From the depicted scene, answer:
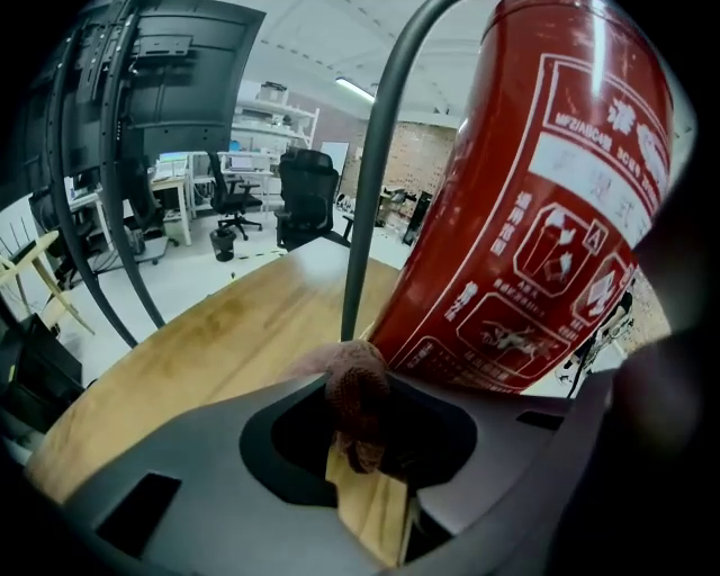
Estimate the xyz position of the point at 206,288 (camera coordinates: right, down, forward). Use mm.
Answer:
(-1194, 52, 1115)

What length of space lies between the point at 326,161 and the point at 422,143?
2946mm

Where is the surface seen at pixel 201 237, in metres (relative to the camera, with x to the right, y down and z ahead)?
(-1.845, -0.536, 1.609)

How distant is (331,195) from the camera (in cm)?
142.2

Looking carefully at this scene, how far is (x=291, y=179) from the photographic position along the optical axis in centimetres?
116.4

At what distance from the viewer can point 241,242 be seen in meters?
1.756

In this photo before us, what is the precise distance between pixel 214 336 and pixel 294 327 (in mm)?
125

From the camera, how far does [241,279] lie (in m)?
0.315

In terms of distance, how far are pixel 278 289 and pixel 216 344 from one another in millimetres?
155

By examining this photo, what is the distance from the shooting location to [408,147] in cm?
302.7

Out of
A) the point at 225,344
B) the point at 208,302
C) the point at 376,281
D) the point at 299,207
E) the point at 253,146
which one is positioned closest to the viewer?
the point at 225,344

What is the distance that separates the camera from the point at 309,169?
1.207 m

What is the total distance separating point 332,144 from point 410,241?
3292 millimetres

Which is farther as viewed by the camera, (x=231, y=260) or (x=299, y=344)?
(x=231, y=260)

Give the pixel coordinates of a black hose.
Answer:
[377, 169]

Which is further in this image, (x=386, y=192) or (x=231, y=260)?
(x=386, y=192)

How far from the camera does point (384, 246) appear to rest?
2.769 metres

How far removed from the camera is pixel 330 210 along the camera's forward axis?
1.484 metres
